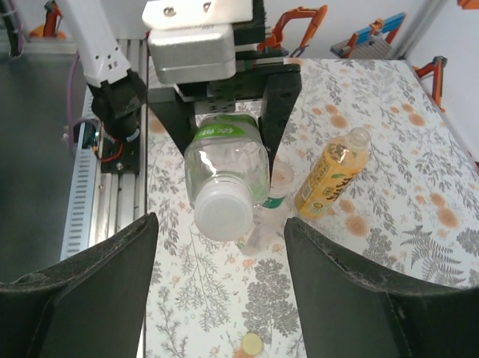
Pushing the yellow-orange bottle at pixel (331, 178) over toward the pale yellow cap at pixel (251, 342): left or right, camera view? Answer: left
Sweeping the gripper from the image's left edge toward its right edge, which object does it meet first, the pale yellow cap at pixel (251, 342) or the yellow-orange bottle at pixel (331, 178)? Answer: the pale yellow cap
